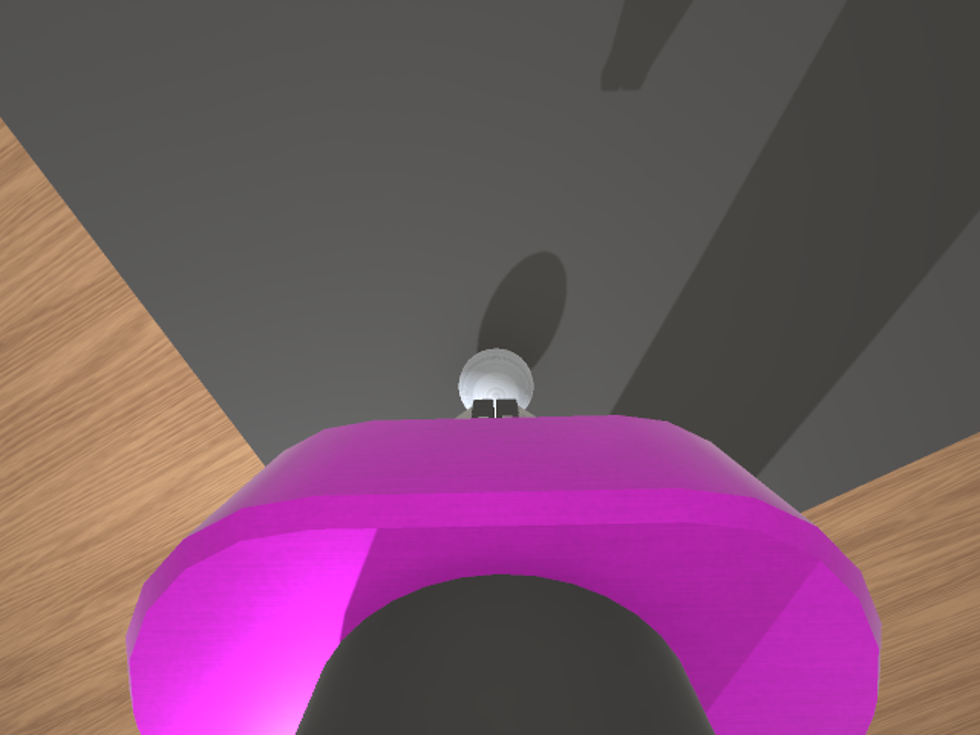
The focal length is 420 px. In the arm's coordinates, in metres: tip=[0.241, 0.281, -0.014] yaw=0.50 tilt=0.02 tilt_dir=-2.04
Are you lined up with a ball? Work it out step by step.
Ball: at (495, 378)
Going straight down, the gripper lands at: (495, 378)
Error right in the picture ≈ 0.000 m
Error up in the picture ≈ 0.000 m
Picture right, in the arm's axes = (cos(yaw), sin(yaw)) = (cos(0.50), sin(0.50)) = (0.878, 0.479)
Picture up, in the arm's axes = (-sin(yaw), cos(yaw)) = (-0.479, 0.878)
Move = error right × picture right + error up × picture up = 0.000 × (0.878, 0.479) + 0.000 × (-0.479, 0.878) = (0.000, 0.000) m
Target = tip + move = (0.241, 0.281) + (0.000, 0.000) = (0.241, 0.281) m
Length of the move = √(0.000² + 0.000²) = 0.000 m
Lined up (within 0.02 m)? 0.000 < 0.02, so yes
